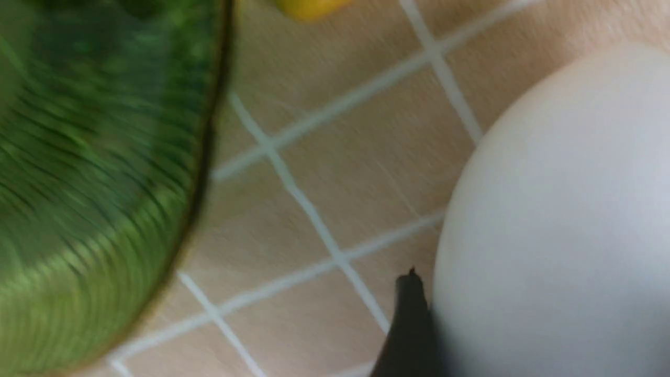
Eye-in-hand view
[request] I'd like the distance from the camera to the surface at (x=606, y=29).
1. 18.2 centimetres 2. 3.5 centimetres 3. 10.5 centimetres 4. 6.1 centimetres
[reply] 3
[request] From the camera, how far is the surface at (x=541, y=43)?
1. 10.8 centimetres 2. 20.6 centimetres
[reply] 1
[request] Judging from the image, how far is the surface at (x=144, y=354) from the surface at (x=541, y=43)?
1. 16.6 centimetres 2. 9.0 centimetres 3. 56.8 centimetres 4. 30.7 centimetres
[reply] 1
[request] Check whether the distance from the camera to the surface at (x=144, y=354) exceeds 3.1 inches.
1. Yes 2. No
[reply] 1
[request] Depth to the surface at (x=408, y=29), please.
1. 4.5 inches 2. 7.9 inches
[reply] 1
